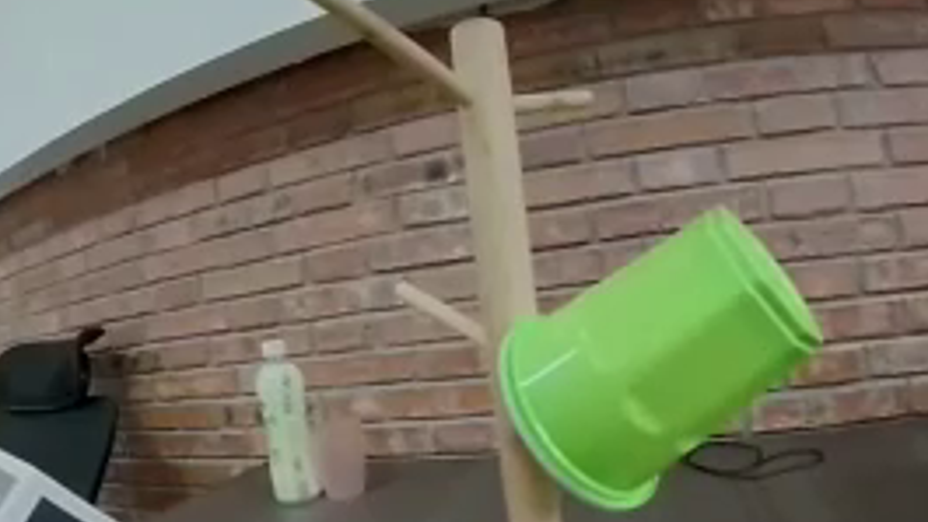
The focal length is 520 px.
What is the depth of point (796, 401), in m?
0.689
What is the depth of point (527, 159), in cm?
75.4
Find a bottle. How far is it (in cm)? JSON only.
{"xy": [278, 380], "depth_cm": 66.1}
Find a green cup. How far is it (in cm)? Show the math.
Pixel: (611, 383)
Edge pixels: (535, 453), (765, 252)
Apparent span = sqrt((765 - 535)^2 + (453 - 252)^2) = 305 px
Real span ≈ 8.3 cm
Distance = focal length * real span / apparent span = 520 * 8.3 / 305 = 14.2 cm
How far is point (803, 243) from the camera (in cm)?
67.2
